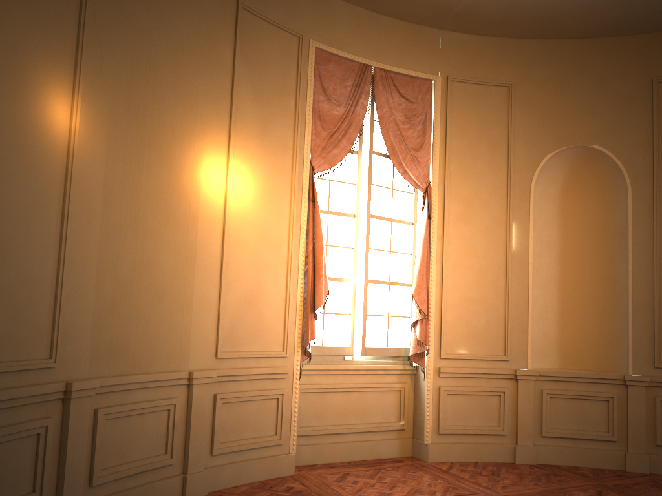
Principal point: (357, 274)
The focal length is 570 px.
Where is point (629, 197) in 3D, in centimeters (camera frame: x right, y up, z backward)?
(266, 75, -560)

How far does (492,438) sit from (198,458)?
2.85 metres

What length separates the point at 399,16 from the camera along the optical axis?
18.3 feet

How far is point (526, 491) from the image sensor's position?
4.54 m

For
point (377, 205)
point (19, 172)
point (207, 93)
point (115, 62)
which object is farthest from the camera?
point (377, 205)

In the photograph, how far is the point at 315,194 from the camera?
16.4 feet

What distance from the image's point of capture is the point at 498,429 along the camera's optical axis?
5528 mm

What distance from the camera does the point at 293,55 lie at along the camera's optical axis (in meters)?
4.96

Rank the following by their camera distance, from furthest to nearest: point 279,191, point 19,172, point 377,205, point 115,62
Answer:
point 377,205, point 279,191, point 115,62, point 19,172

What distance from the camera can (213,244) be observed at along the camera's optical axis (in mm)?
4291

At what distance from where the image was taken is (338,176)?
5.45m

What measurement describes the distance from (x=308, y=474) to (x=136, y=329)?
6.54 ft

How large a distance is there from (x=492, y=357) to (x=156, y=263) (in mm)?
3299

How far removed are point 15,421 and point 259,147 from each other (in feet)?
8.84

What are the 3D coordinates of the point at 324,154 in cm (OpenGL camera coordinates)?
(-30, 107, -511)

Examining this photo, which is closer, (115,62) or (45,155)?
(45,155)

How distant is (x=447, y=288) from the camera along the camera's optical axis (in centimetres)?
558

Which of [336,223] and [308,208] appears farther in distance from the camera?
[336,223]

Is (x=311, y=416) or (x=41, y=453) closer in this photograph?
(x=41, y=453)

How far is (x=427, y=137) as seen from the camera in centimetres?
562

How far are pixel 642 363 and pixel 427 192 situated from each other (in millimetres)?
2619

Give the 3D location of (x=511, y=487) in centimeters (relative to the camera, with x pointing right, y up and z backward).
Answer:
(124, -172, -462)

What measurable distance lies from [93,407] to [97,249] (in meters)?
0.93
